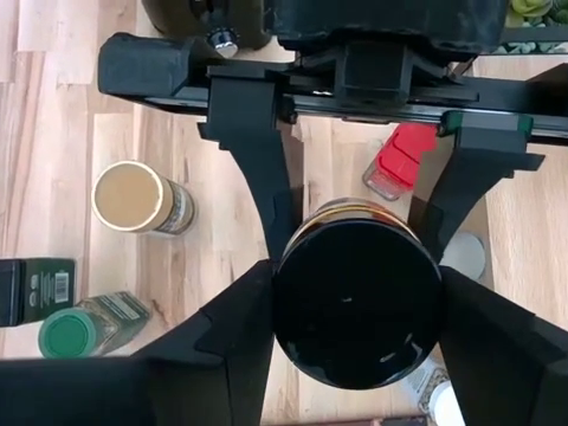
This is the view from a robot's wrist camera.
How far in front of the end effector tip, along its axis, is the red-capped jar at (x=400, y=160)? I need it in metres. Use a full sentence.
The red-capped jar at (x=400, y=160) lies ahead of the gripper tips, along the gripper axis, by 0.255 metres.
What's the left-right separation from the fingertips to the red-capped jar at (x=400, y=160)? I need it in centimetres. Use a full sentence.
Centering the tool tip on the red-capped jar at (x=400, y=160) calls for a sideways translation of 6.3 centimetres right.
